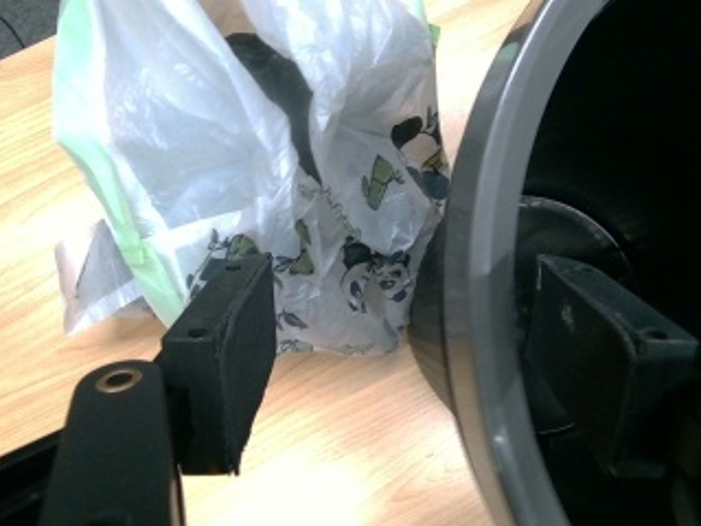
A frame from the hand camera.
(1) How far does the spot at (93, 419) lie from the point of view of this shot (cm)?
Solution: 6.1 centimeters
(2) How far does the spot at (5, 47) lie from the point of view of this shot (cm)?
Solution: 107.5 centimeters
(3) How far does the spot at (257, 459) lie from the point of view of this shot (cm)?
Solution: 36.4 centimeters
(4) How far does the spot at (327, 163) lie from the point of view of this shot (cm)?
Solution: 23.0 centimeters
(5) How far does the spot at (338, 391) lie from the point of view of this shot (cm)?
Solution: 37.2 centimeters
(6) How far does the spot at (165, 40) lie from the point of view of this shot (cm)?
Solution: 22.0 centimeters
